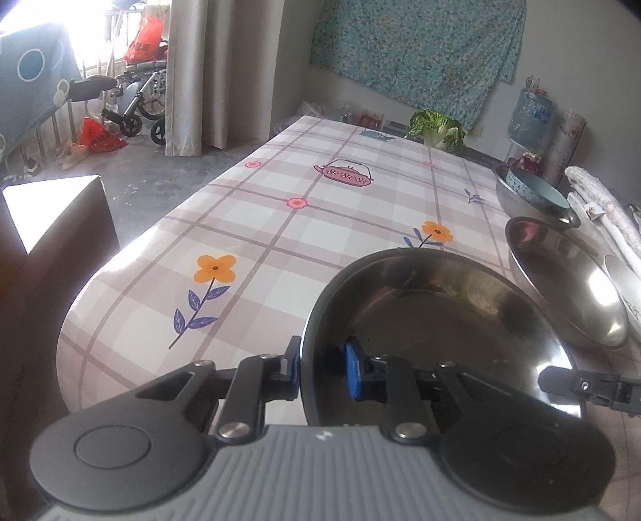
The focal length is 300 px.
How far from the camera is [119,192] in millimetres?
1101

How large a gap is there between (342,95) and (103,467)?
224.6 centimetres

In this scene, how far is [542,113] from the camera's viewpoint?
1.31 metres

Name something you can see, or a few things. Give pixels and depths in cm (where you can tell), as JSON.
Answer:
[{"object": "flowered tablecloth", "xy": [280, 240], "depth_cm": 24.7}, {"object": "cardboard box", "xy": [52, 224]}, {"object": "cabbage", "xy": [436, 124], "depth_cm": 63.0}, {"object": "shallow steel plate", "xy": [440, 320], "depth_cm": 17.7}]

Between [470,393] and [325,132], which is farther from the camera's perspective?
[325,132]

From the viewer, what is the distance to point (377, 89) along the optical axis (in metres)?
1.76

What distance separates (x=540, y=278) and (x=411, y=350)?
0.23m

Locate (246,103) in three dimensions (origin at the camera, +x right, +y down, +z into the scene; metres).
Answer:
(-0.445, -0.985, 1.493)

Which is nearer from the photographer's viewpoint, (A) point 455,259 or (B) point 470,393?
(B) point 470,393

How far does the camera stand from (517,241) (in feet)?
0.90

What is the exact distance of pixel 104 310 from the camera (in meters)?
0.16

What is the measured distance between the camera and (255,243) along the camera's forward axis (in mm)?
240

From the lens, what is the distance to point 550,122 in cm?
139.1

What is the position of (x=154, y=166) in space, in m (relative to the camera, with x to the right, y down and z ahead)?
(-0.870, -0.552, 1.296)

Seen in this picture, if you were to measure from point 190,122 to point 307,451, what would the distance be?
1586 mm

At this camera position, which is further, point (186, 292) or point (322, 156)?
point (322, 156)

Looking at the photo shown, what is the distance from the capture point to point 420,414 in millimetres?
66

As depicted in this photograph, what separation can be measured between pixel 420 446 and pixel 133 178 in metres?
1.57
